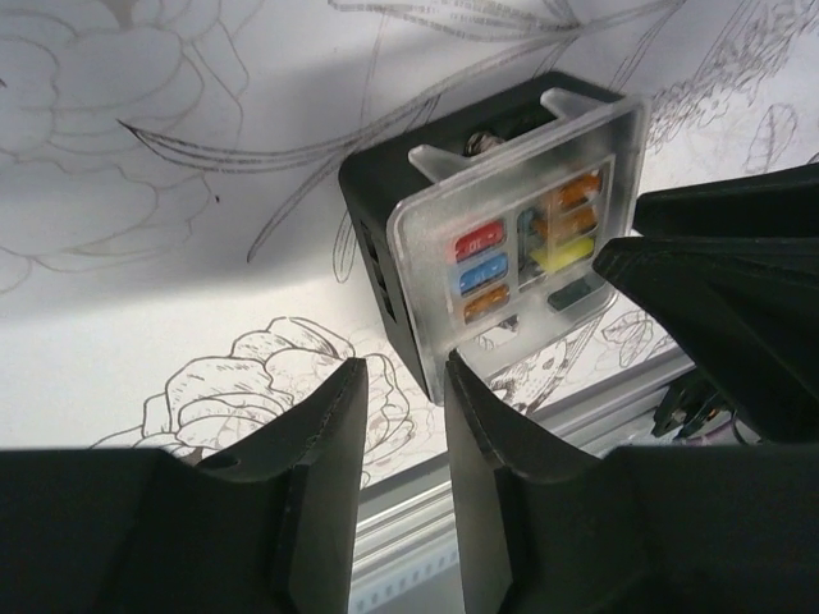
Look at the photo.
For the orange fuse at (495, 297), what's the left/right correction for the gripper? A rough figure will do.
From here, 3 centimeters to the right.

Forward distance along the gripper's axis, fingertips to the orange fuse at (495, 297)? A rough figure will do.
Estimated 2 centimeters.

